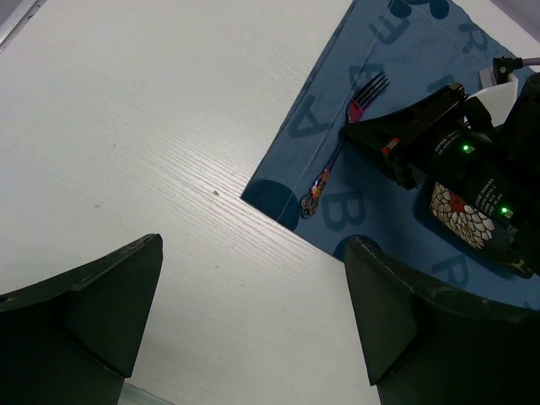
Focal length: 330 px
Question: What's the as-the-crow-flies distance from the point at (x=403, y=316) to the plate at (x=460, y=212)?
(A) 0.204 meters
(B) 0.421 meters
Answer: (B) 0.421 meters

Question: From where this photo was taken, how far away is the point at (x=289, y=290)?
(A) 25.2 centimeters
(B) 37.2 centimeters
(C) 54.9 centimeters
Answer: (B) 37.2 centimeters

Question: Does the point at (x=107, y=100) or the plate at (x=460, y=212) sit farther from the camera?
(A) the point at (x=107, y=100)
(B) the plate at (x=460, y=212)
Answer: (B) the plate at (x=460, y=212)

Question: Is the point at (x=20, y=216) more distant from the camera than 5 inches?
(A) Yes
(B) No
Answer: (A) Yes

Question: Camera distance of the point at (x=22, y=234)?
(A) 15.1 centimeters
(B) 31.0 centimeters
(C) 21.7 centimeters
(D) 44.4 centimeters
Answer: (B) 31.0 centimeters

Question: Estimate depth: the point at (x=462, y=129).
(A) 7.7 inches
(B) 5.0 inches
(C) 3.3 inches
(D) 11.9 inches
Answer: (D) 11.9 inches

